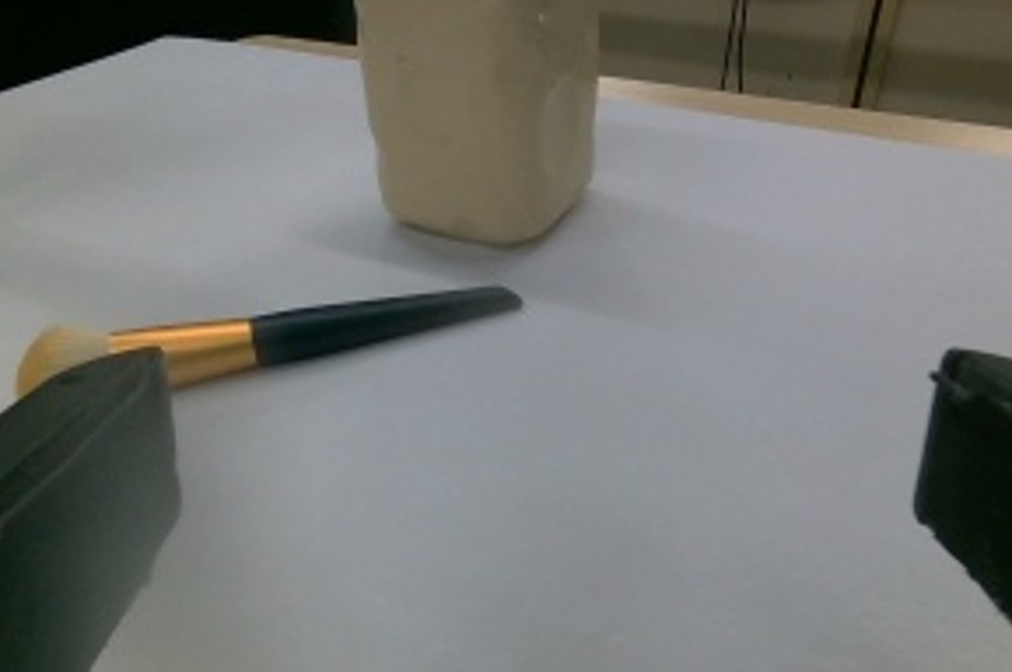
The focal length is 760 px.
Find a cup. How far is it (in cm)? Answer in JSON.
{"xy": [477, 15], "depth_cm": 26.7}
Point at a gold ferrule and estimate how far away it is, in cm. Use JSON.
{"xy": [211, 348], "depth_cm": 25.8}
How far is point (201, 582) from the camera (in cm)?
19.7
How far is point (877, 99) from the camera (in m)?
1.379
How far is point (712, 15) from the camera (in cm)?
143.2
